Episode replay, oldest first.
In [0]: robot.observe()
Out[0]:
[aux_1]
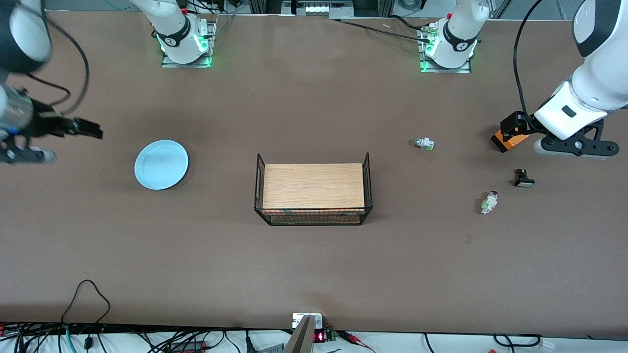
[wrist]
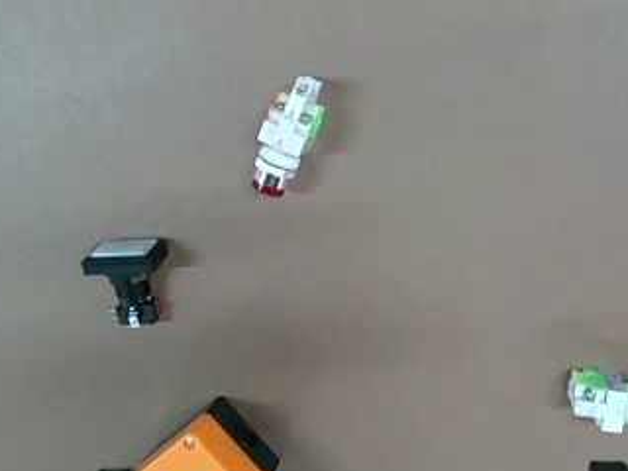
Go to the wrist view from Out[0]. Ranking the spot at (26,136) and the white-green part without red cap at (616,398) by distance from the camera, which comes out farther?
the spot at (26,136)

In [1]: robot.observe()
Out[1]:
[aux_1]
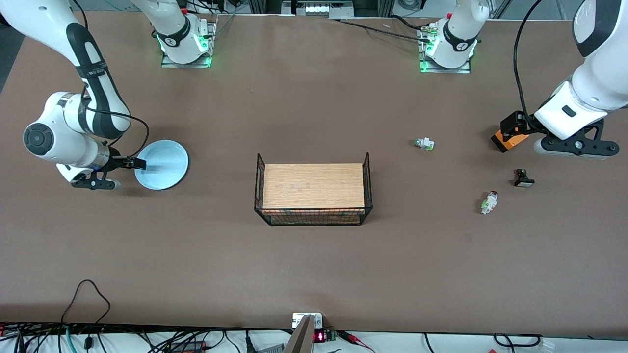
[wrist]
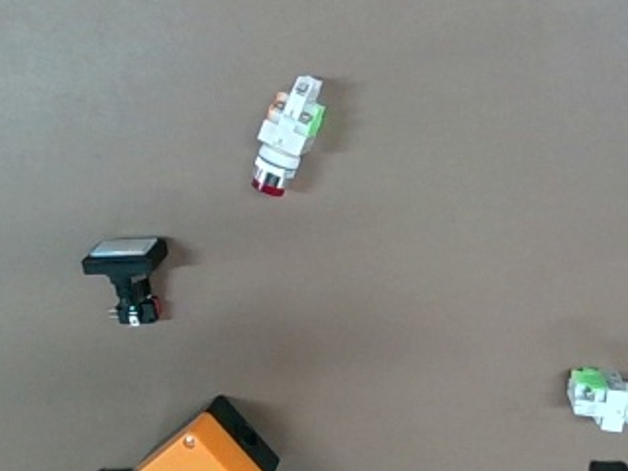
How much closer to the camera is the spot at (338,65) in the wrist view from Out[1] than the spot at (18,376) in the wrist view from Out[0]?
10.5 cm

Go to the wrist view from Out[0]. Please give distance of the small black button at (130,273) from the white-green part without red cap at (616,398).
34.3 cm

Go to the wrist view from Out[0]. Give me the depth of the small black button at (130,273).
54.8 cm

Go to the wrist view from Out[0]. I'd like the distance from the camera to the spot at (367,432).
57.6 cm

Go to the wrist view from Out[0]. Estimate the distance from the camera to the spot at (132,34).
54.4 cm

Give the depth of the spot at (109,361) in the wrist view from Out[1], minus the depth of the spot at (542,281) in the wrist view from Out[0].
8.3 cm

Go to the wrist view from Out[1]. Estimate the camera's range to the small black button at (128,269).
54.7 cm

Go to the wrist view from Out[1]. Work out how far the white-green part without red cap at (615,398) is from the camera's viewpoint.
49.5 cm

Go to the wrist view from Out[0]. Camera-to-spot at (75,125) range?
56.8 cm

